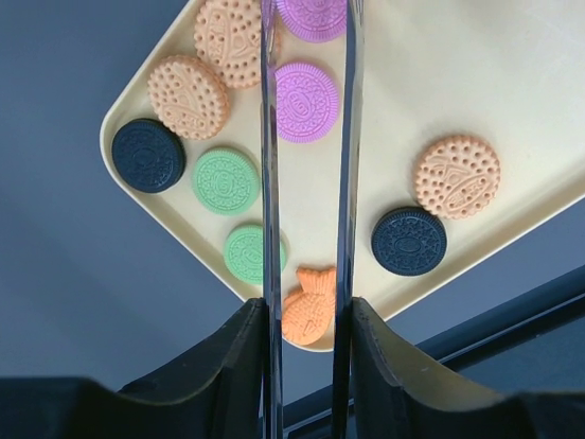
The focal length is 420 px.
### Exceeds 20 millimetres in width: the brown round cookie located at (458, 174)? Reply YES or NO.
YES

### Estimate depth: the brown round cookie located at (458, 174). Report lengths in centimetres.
The brown round cookie located at (458, 174) sits about 23.3 centimetres away.

